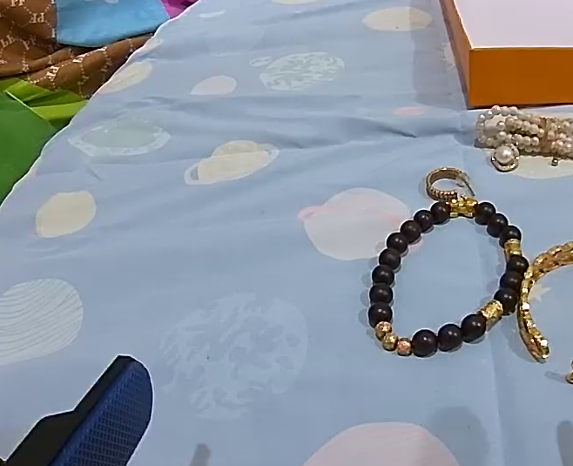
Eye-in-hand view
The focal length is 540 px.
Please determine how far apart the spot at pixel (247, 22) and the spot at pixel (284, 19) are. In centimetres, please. roughly 3.2 cm
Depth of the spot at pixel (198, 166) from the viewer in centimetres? About 26.4 cm.
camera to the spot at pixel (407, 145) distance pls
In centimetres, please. 24.2 cm, roughly.
